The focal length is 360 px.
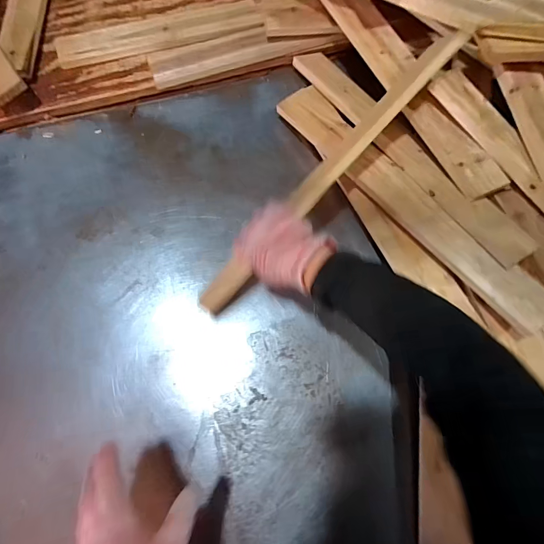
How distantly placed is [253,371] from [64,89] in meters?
0.58

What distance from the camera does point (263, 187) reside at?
59.5cm

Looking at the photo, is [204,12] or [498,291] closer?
[498,291]

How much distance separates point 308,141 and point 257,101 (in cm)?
13.1

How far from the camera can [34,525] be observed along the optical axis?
0.44 m

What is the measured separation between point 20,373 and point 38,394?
3.9 centimetres

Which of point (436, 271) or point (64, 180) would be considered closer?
point (436, 271)

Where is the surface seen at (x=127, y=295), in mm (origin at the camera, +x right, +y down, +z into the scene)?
(-219, 36, 537)

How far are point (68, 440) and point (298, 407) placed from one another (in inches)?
12.51

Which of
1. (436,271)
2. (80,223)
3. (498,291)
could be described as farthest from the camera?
(80,223)

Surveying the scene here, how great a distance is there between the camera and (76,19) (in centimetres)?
67.1

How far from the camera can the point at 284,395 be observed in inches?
19.62

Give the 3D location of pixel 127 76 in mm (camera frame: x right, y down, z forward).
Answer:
(-251, -338, 630)

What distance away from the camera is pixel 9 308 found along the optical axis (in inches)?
19.91

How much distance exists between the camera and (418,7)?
0.54 m

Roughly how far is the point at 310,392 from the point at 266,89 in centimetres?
52.5

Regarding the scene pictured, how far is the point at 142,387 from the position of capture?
0.50 meters

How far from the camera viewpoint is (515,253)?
1.506 feet

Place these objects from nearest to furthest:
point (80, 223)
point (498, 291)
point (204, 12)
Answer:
point (498, 291) < point (80, 223) < point (204, 12)

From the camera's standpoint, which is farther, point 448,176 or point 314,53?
point 314,53

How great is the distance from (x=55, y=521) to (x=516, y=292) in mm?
655

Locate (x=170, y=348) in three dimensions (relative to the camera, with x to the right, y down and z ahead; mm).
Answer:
(-149, 113, 517)

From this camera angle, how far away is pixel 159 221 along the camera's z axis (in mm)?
572
